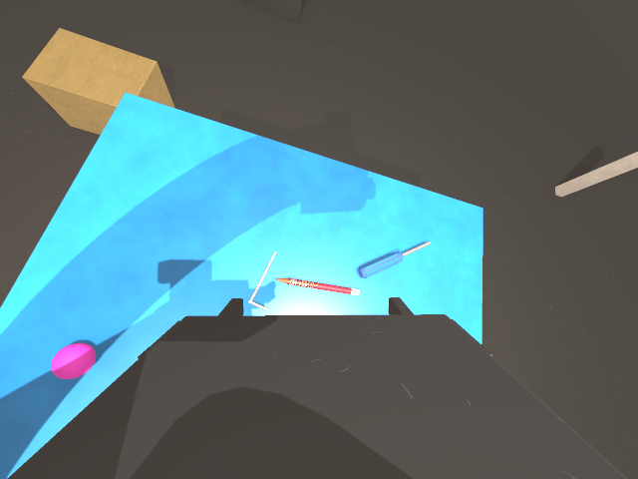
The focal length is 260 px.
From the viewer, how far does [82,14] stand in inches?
55.68

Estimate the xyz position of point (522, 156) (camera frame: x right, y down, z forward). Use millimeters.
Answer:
(1455, -594, 1877)

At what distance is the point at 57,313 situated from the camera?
31.8cm

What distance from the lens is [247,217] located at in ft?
1.32

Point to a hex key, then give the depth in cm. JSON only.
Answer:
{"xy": [259, 283], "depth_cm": 37.6}

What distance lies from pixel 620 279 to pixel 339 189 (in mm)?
2406

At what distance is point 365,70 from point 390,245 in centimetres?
175.7

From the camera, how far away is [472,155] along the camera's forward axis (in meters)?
1.77

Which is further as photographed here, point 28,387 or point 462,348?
point 28,387

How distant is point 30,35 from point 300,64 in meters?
1.38

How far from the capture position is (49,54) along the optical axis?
1027 millimetres

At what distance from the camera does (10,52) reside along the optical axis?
1.28 m

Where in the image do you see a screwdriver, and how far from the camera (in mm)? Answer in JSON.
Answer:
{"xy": [386, 261], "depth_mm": 413}

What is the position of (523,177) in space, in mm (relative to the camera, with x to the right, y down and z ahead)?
(1420, -432, 1822)

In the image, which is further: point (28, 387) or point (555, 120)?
point (555, 120)

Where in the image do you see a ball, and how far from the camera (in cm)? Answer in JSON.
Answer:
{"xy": [73, 360], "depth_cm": 28.2}

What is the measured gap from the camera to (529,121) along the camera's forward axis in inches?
78.65

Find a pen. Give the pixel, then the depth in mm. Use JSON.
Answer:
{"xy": [319, 285], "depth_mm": 388}

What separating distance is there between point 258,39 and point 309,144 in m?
0.78

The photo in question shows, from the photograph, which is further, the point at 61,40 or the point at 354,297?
the point at 61,40

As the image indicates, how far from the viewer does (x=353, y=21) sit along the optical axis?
1.86 meters
